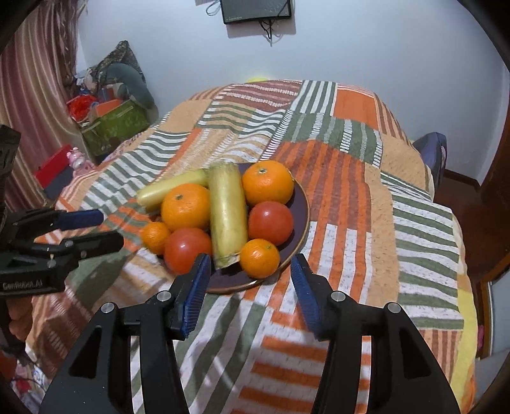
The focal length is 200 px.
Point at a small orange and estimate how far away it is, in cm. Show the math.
Location: (259, 258)
Endpoints: (245, 244), (274, 272)
Size in the image = √((274 - 245)² + (272 - 244)²) = 40 px
True size ≈ 3.4 cm
Depth = focal length · true size / size in the image = 200 · 3.4 / 40 = 17.0 cm
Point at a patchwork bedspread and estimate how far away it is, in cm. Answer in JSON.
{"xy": [379, 239], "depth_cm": 18.4}
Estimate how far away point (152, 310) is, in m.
0.065
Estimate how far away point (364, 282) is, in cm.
15.4
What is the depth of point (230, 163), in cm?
20.9
